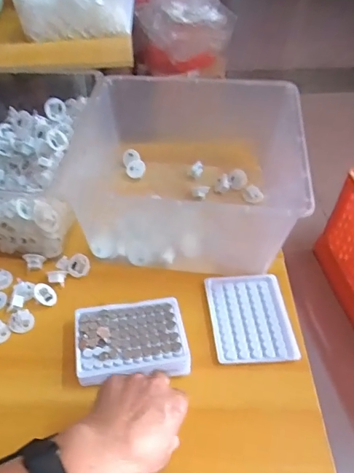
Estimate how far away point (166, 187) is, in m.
0.57
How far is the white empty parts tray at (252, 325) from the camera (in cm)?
56.0
